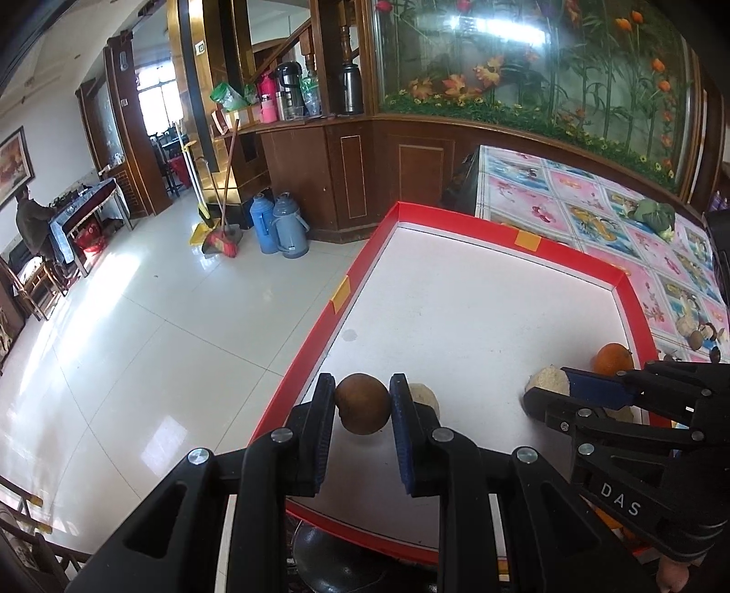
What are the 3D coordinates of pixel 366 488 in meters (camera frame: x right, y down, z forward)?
(0.002, 0.089, 0.120)

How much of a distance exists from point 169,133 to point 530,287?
13.443ft

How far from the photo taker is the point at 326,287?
1398 millimetres

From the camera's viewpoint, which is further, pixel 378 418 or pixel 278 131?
pixel 278 131

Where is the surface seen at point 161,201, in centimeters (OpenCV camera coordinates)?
(-238.4, -127.6, 254.8)

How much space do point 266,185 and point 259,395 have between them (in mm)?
1559

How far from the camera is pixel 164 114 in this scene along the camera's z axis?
2.110 meters

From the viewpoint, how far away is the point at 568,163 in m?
0.893

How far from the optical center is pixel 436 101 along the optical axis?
1.028m

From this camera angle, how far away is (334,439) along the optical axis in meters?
0.138

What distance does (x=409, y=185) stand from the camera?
1357 mm

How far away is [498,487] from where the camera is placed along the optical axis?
6.2 cm

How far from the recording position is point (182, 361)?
1124mm

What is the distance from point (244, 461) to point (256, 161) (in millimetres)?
2107

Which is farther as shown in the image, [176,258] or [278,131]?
[176,258]

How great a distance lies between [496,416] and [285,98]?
5.752 feet

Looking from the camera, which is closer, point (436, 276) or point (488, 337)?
point (488, 337)

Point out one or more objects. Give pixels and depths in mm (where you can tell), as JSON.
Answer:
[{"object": "green vegetable", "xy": [655, 214]}, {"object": "round brown fruit", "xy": [363, 403], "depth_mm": 108}, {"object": "table", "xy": [75, 214]}]
